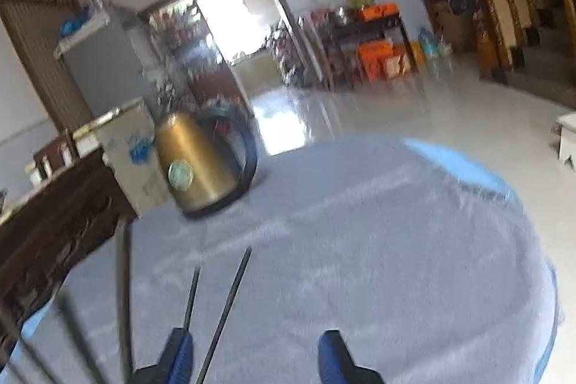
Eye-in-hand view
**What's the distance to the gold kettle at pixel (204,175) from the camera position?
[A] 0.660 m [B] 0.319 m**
[A]

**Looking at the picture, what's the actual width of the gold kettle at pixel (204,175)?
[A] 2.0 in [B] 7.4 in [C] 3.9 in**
[B]

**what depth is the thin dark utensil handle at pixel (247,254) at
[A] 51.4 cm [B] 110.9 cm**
[A]

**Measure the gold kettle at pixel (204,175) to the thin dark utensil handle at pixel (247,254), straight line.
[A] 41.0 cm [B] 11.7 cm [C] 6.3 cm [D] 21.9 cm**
[D]

